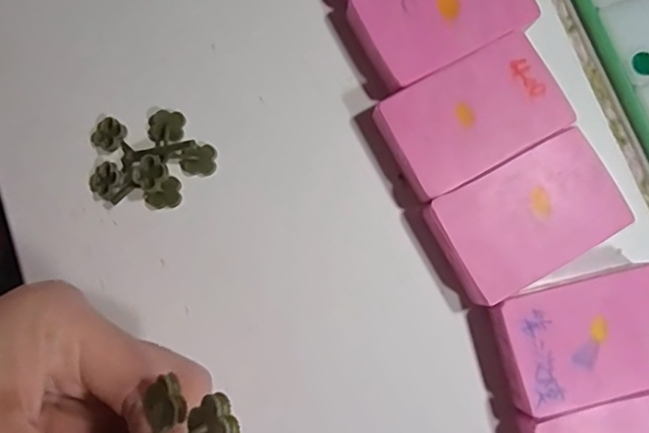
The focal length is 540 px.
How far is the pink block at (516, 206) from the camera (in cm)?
21.8
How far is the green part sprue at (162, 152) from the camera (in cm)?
21.9
